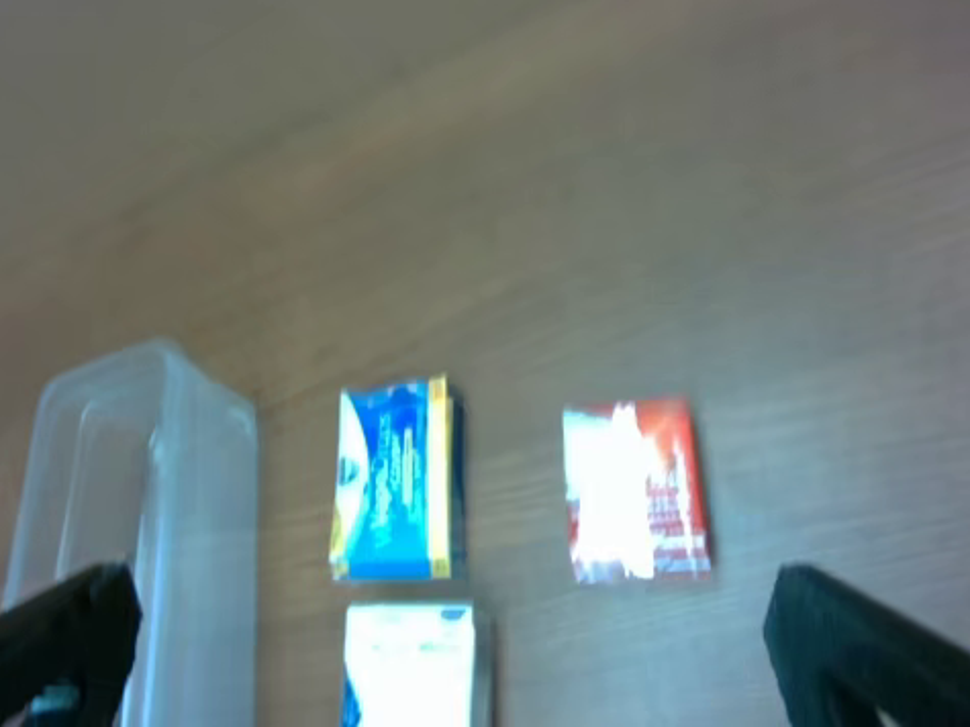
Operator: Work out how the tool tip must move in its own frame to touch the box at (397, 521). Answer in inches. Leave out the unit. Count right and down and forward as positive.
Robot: [-1.2, 7.5, 10.2]
